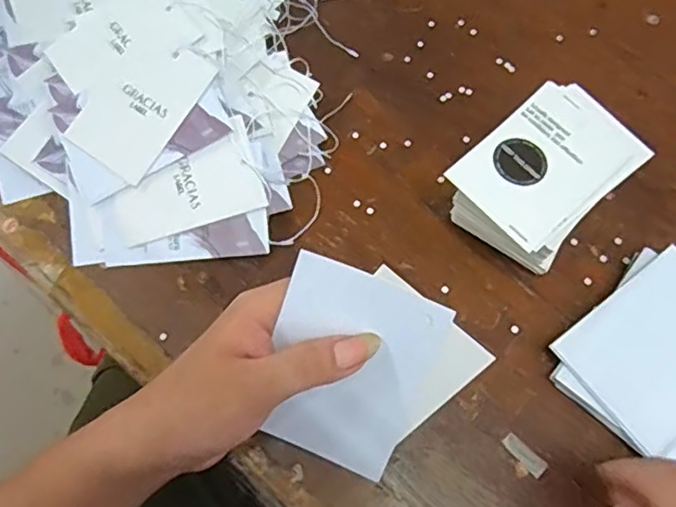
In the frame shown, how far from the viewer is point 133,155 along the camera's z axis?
1.196 ft

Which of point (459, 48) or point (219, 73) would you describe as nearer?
point (219, 73)

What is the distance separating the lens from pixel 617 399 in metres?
0.34

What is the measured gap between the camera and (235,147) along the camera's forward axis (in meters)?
0.37

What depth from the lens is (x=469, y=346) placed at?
26.8cm

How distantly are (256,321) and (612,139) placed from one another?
226 mm

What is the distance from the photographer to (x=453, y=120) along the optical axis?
41.5 centimetres

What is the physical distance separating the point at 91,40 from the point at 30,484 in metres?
0.26

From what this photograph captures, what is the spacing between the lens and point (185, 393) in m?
0.27

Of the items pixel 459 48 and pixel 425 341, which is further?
pixel 459 48

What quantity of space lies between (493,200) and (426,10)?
0.606 ft

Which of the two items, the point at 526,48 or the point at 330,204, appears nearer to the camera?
the point at 330,204

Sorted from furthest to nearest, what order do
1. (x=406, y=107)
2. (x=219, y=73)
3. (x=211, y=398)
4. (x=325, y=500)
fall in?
(x=406, y=107) → (x=219, y=73) → (x=325, y=500) → (x=211, y=398)

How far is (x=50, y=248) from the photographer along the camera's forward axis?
1.196ft

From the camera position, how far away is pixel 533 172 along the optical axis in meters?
0.34

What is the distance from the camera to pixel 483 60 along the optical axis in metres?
0.43

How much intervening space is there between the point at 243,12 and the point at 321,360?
10.06 inches

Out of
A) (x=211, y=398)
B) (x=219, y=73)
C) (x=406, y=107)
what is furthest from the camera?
(x=406, y=107)

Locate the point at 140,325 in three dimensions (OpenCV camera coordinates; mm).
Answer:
(-116, 42, 355)

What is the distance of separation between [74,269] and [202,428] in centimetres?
15.1

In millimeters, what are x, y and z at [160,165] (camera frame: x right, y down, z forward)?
(-109, -54, 365)

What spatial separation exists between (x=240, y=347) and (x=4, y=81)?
0.26 metres

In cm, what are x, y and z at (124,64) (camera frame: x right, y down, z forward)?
(-13.6, -12.0, 36.9)
